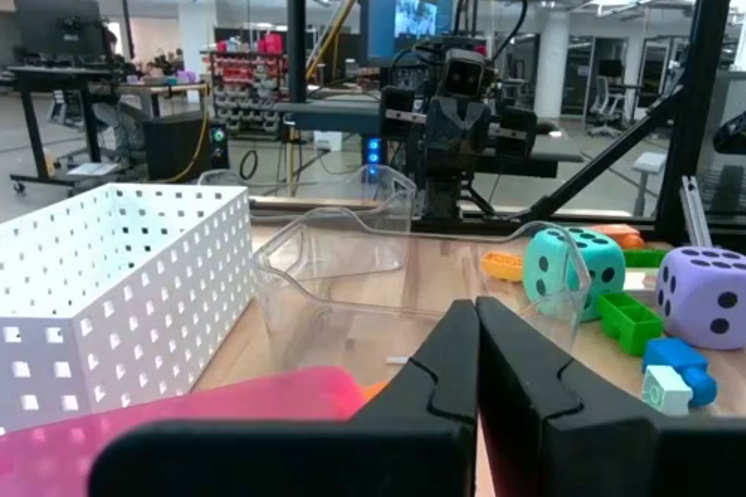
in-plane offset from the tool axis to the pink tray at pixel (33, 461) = Left by 21.2 centimeters / down by 13.6 centimeters
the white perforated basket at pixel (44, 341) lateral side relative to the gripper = Left
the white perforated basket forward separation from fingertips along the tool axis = 10.9 centimeters
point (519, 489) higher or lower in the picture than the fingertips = Lower
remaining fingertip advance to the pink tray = 9.1 centimeters
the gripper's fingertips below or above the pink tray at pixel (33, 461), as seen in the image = Above
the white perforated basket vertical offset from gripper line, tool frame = Down by 7.7 centimeters
